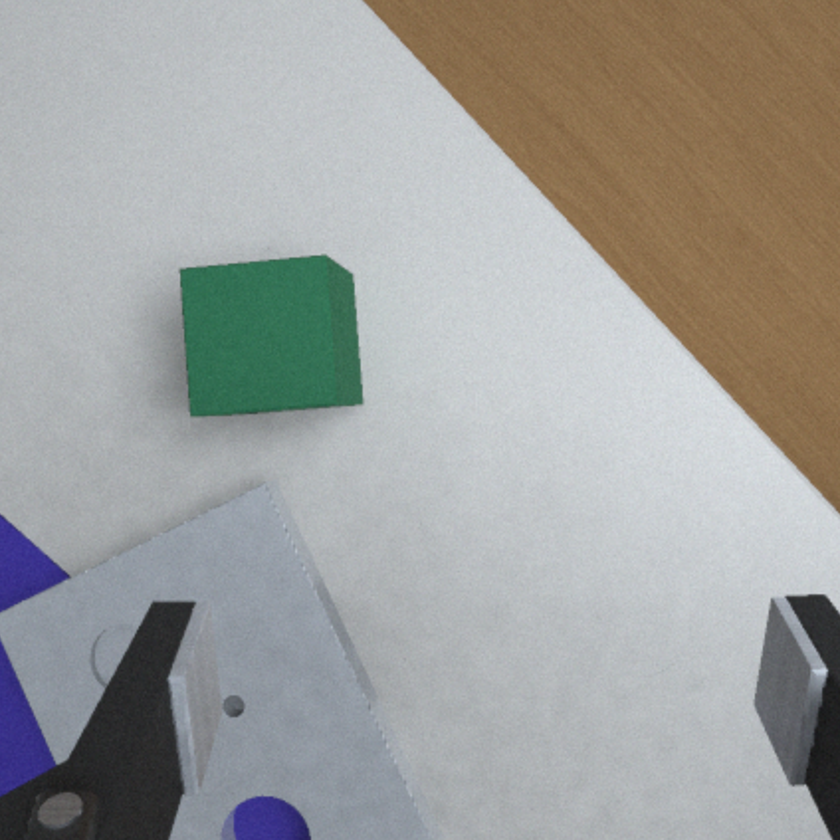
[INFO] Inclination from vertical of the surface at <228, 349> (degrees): 90
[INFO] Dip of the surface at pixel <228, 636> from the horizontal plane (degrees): 0
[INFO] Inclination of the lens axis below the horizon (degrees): 83
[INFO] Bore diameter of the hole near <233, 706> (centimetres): 0.8
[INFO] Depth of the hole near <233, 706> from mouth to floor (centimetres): 0.9
